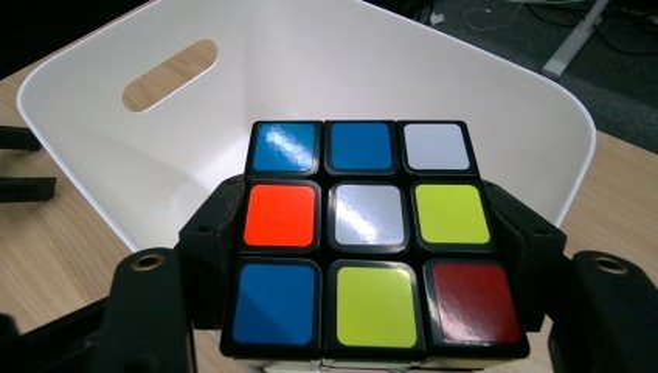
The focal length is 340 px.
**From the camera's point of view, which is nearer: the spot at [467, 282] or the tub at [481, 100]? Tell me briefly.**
The spot at [467, 282].

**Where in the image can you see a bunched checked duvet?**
I can't tell, because I don't see any bunched checked duvet.

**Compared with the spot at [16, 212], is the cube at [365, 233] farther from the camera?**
No

